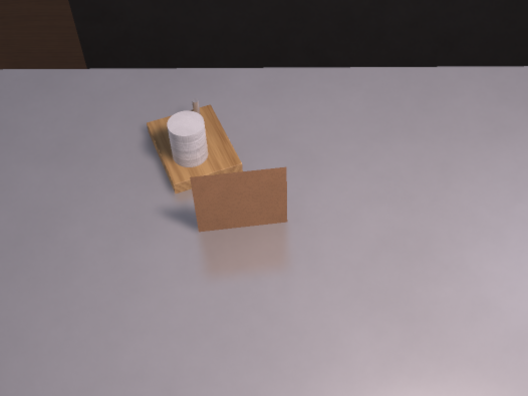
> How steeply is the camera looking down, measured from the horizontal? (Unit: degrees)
49
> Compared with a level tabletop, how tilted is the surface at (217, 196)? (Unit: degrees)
90
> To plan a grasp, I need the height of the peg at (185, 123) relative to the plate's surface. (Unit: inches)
1.9
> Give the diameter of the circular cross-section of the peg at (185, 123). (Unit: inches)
1.6
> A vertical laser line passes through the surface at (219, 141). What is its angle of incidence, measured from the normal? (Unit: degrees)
0
